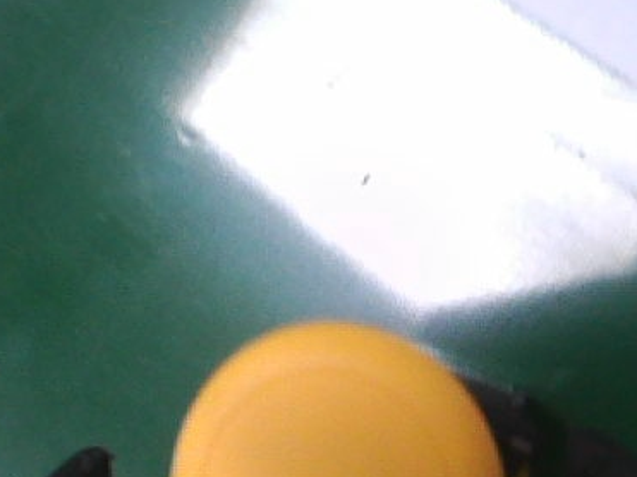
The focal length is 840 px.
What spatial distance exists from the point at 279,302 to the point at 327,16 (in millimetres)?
60

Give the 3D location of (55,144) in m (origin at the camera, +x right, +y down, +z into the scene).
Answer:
(-0.059, -0.021, 0.191)

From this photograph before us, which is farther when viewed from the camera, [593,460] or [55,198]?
[55,198]

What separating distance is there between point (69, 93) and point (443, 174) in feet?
0.28

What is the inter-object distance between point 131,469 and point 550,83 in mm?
115

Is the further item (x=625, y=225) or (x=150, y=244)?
(x=150, y=244)

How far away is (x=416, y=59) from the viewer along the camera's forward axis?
0.17 metres

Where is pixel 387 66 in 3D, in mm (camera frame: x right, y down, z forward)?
(14, -35, 173)

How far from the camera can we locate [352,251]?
0.558 ft

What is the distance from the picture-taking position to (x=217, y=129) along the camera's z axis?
0.18 m

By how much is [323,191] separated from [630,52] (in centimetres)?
11.0

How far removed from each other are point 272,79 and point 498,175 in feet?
0.17

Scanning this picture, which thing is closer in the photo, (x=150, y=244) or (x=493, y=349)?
(x=493, y=349)

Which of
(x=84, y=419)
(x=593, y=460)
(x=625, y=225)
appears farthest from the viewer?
(x=84, y=419)

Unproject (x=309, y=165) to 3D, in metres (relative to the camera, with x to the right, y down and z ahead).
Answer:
(-0.002, -0.015, 0.175)

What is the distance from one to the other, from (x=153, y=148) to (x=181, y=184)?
10 millimetres

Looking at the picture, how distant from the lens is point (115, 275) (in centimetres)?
18.3

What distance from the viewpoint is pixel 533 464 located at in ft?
0.51

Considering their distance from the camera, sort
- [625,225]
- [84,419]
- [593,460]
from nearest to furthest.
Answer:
[593,460] < [625,225] < [84,419]

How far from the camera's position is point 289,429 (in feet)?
0.34

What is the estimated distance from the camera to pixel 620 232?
0.516ft

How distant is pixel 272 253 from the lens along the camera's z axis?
174 millimetres

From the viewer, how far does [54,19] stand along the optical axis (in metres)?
0.20
